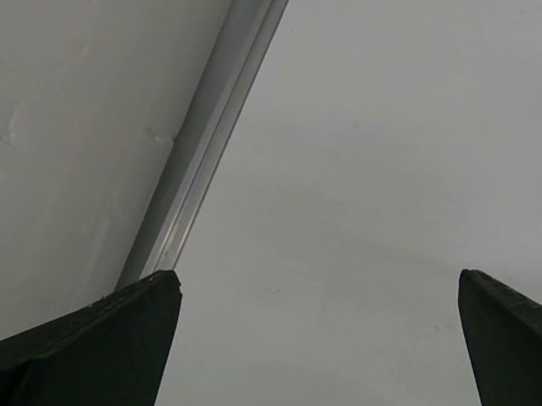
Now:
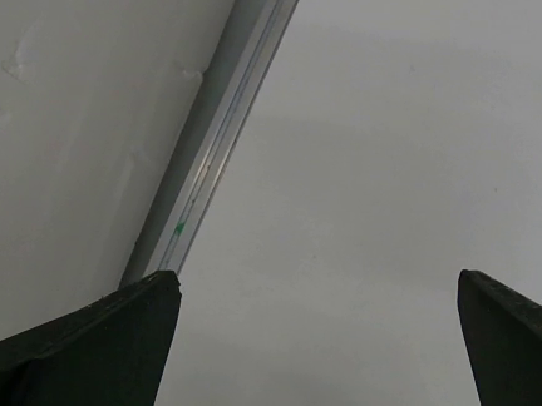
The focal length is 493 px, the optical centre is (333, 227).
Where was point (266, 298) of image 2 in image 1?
[236, 334]
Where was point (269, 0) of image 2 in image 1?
[232, 74]
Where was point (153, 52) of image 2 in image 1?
[129, 121]
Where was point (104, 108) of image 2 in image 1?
[84, 171]
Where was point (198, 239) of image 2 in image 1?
hidden
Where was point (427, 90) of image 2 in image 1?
[371, 144]
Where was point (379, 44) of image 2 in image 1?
[328, 108]
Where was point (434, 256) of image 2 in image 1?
[384, 285]
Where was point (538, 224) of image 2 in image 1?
[471, 252]
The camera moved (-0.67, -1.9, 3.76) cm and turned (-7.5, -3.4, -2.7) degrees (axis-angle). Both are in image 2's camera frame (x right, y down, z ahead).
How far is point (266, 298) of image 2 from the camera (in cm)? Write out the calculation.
Same point in image 1: (236, 334)
Lens distortion: small
Corrected for the turn = (236, 334) rotated by (7.5, 3.4, 2.7) degrees = (264, 263)
Shift in y = 263 - 298 = -35 px
Pixels from centre = 263 - 227 = 36 px
Depth = (focal length * move down - pixels from centre * move ahead) / shift = (493 * (-1.9) - 36 * 3.76) / (-35) = (-936.7 - 135.36) / (-35) = -1072.06 / (-35) = 30.6 cm
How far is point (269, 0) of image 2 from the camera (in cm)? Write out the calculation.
Same point in image 1: (232, 74)
Lens distortion: small
Corrected for the turn = (232, 74) rotated by (7.5, 3.4, 2.7) degrees = (267, -2)
Shift in x = 267 - 269 = -2 px, too small to triangulate
Depth by eye ~ 41.6 cm
